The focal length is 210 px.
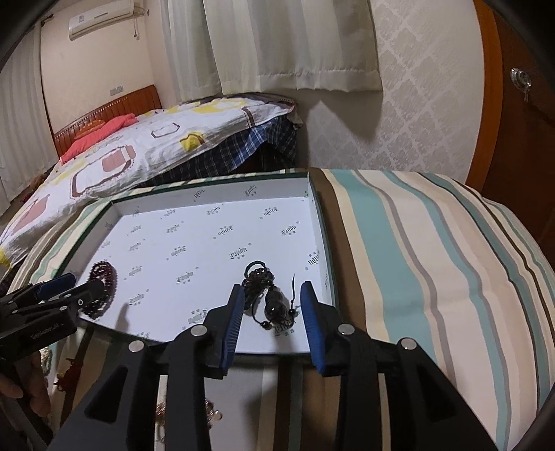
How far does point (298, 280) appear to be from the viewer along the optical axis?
181 millimetres

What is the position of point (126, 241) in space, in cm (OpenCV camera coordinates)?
(-20.4, 0.6, 25.1)

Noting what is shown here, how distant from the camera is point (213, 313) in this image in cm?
9.1

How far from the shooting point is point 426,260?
175 millimetres

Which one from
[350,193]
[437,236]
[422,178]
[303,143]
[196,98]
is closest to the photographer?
[437,236]

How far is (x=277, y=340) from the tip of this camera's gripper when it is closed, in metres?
0.041

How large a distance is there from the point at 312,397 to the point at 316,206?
6.79 inches

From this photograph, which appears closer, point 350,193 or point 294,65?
point 350,193

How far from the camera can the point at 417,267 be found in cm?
17.1

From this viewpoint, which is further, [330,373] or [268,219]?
[268,219]

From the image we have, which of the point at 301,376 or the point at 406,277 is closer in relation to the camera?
the point at 301,376

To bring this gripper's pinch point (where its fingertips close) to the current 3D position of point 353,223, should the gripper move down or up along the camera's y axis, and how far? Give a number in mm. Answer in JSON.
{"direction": "up", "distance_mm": 52}

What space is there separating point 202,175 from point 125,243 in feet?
1.704

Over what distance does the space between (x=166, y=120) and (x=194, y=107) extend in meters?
0.284

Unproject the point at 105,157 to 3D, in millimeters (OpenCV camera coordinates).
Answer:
(-599, -293, 559)

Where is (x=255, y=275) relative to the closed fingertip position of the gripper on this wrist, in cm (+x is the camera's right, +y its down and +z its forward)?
(-1.4, -0.4, 4.9)

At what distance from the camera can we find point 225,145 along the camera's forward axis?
0.719 m

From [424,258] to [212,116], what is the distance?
80.6 cm

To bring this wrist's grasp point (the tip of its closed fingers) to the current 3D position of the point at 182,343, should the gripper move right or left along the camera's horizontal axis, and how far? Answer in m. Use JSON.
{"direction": "left", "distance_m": 0.034}

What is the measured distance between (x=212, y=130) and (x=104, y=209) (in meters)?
0.495

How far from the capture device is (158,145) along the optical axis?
23.55 inches

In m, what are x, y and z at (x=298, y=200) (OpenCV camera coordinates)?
(0.036, -0.049, 0.268)

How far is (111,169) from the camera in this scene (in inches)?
20.47

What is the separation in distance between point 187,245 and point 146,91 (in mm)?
2720

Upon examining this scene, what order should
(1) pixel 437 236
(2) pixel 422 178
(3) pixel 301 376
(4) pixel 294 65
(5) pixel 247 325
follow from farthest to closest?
(4) pixel 294 65, (2) pixel 422 178, (1) pixel 437 236, (5) pixel 247 325, (3) pixel 301 376

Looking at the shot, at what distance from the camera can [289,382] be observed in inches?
4.71

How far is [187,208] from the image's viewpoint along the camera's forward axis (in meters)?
0.287
